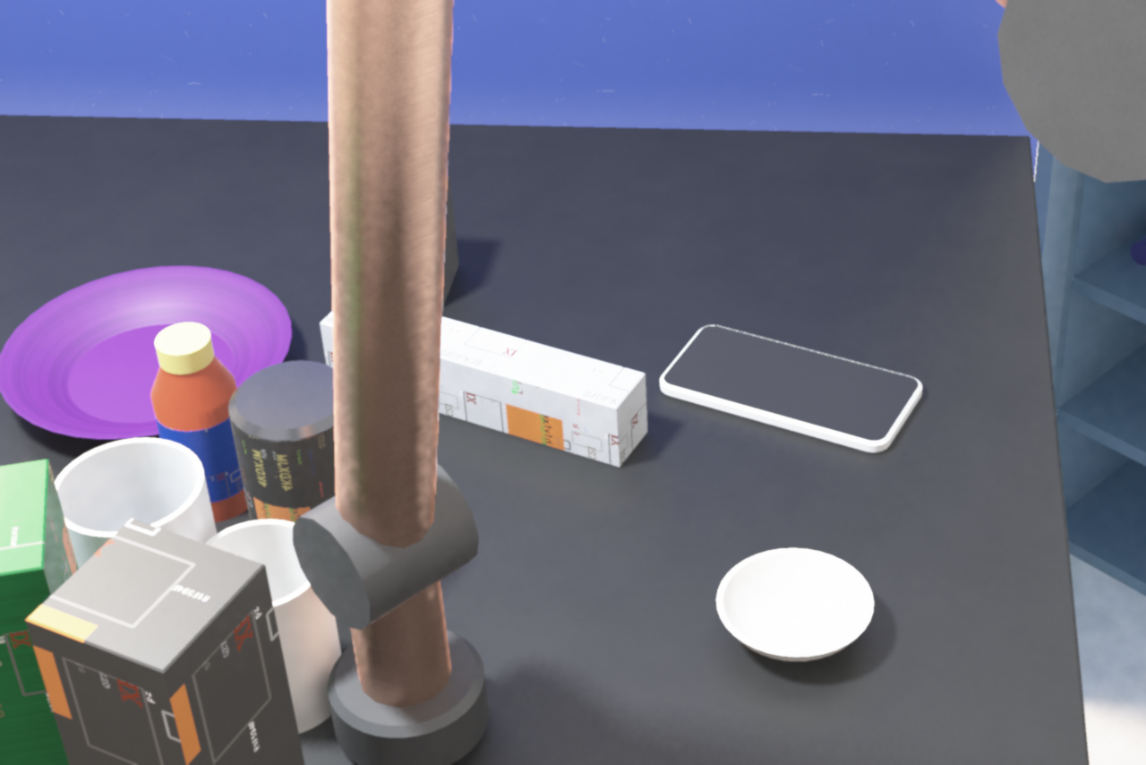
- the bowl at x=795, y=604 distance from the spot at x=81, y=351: 0.502 m
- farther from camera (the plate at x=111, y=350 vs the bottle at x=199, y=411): the plate
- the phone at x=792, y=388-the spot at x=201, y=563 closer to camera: the spot at x=201, y=563
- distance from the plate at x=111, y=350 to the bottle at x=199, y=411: 0.205 m
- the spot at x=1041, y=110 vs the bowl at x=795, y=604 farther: the bowl at x=795, y=604
